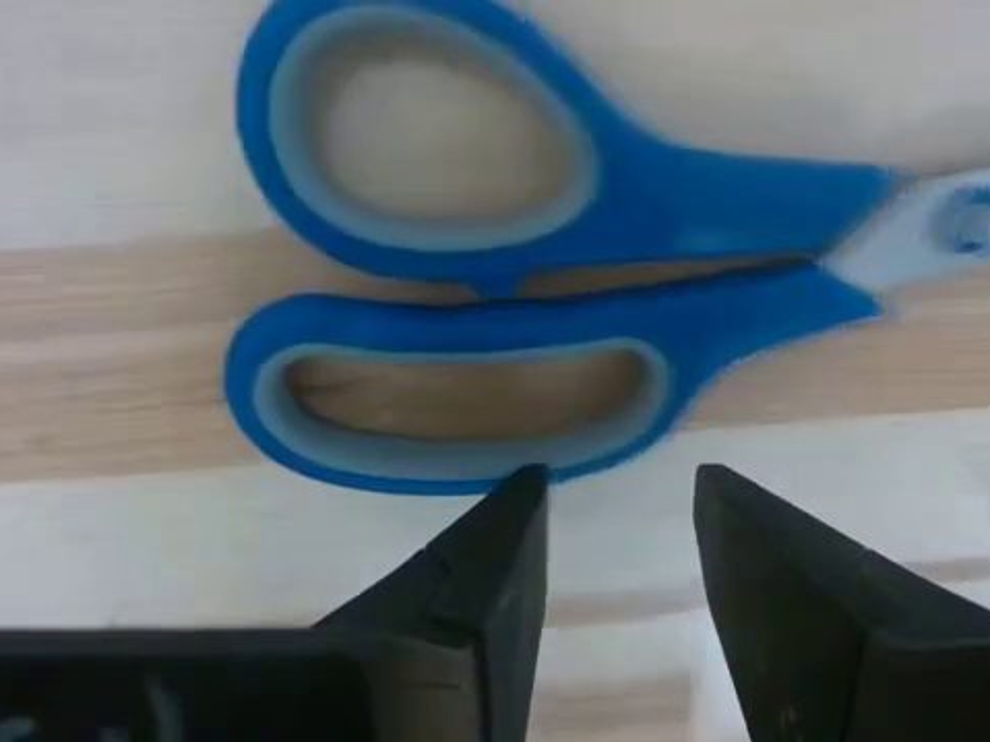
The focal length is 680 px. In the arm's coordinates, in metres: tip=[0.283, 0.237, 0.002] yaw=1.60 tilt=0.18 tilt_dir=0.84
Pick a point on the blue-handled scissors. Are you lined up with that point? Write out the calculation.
Blue-handled scissors: at (588, 319)
Where the gripper would land: (615, 465)
Gap right in the picture ≈ -0.005 m
Gap up in the picture ≈ 0.027 m
Picture right, in the arm's axes = (cos(yaw), sin(yaw)) = (cos(1.60), sin(1.60)) = (-0.029, 1.000)
Picture up, in the arm's axes = (-sin(yaw), cos(yaw)) = (-1.000, -0.029)
Move = gap right × picture right + gap up × picture up = -0.005 × (-0.029, 1.000) + 0.027 × (-1.000, -0.029) = (-0.027, -0.006) m
New position = tip + move = (0.283, 0.237) + (-0.027, -0.006) = (0.256, 0.231) m
Length of the move = √((-0.027)² + (-0.006)²) = 0.028 m
Lined up (within 0.02 m)? 0.028 ≥ 0.02, so no
